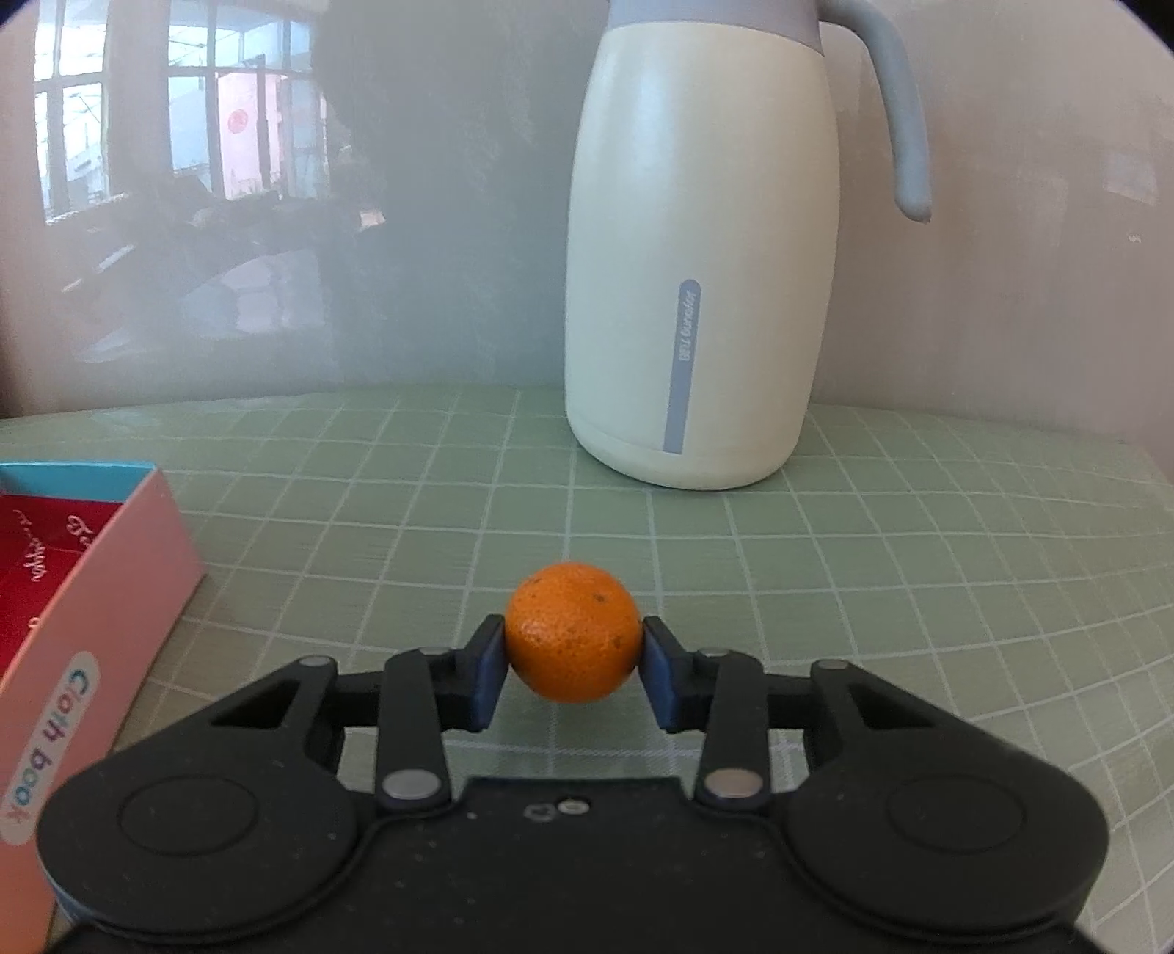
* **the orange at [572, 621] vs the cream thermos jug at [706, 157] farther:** cream thermos jug
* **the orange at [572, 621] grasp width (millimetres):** 31
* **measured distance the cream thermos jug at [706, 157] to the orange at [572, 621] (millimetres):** 168
